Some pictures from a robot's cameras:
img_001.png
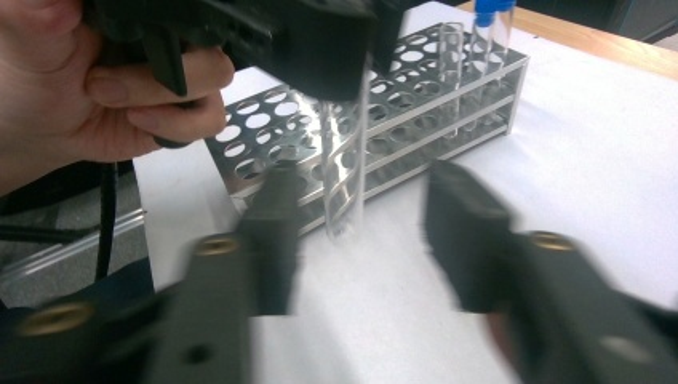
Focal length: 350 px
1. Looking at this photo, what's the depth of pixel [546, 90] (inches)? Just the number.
13.8
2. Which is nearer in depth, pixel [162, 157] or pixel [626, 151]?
pixel [626, 151]
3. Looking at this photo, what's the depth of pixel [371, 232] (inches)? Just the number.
10.2
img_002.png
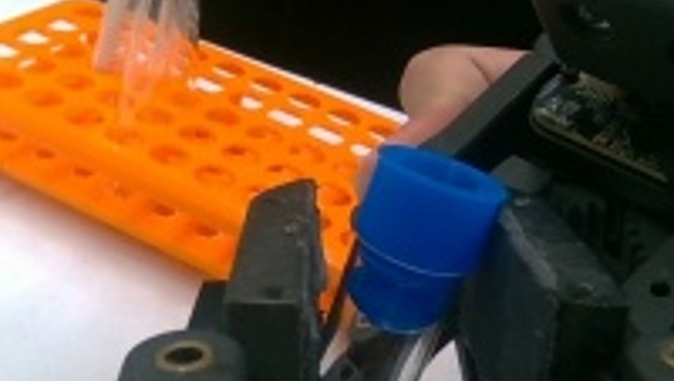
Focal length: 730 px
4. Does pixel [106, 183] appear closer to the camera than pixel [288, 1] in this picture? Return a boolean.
True
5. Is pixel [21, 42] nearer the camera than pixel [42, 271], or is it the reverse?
pixel [42, 271]
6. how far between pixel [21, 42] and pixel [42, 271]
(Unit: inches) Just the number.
5.0
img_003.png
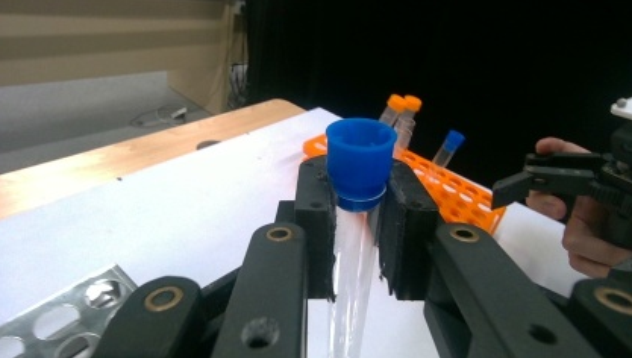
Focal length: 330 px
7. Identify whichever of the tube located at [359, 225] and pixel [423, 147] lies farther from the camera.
pixel [423, 147]
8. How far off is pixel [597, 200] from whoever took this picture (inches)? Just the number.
10.1
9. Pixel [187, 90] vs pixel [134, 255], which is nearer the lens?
pixel [134, 255]
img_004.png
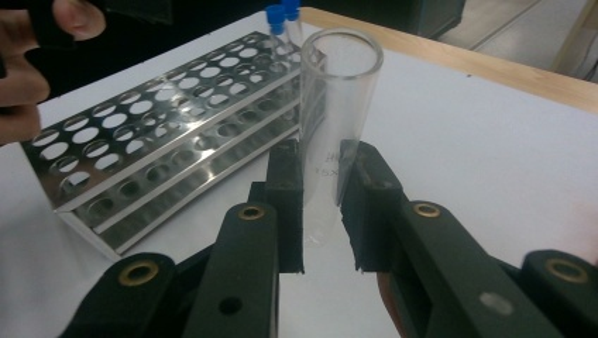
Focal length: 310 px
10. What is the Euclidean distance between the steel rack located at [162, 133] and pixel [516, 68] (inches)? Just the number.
17.6
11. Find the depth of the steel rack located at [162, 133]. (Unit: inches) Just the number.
9.1
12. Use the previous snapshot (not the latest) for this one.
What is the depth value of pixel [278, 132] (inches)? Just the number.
21.2
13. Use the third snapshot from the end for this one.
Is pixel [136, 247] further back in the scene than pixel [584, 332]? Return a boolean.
True
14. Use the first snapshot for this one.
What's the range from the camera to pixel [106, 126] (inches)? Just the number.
7.1
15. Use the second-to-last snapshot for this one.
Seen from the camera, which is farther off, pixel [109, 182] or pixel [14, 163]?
pixel [14, 163]
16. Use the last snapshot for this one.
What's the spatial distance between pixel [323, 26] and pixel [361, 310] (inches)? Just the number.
19.0
